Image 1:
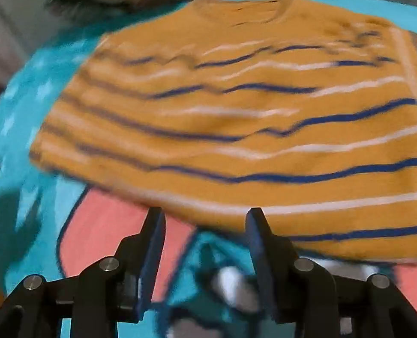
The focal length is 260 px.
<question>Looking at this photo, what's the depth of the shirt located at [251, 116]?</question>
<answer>around 0.205 metres</answer>
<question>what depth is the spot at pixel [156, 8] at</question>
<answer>around 0.376 metres</answer>
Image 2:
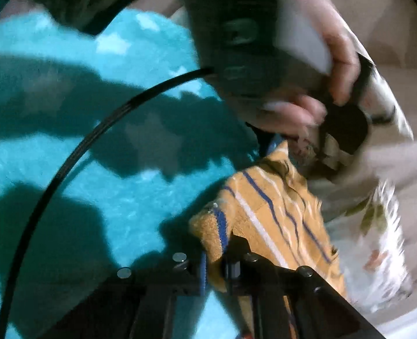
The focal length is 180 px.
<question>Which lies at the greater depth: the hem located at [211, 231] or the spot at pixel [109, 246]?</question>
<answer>the hem located at [211, 231]</answer>
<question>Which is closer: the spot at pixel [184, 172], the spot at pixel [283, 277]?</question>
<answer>the spot at pixel [283, 277]</answer>
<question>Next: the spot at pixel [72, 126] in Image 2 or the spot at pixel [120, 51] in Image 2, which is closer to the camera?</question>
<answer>the spot at pixel [72, 126] in Image 2</answer>
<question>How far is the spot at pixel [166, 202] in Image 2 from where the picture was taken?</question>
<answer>around 0.099 metres</answer>
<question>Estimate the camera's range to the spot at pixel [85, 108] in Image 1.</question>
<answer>around 0.276 metres</answer>
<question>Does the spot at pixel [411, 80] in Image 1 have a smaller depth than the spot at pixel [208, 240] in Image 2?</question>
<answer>no</answer>
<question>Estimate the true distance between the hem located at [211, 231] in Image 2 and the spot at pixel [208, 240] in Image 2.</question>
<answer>around 0.005 metres</answer>
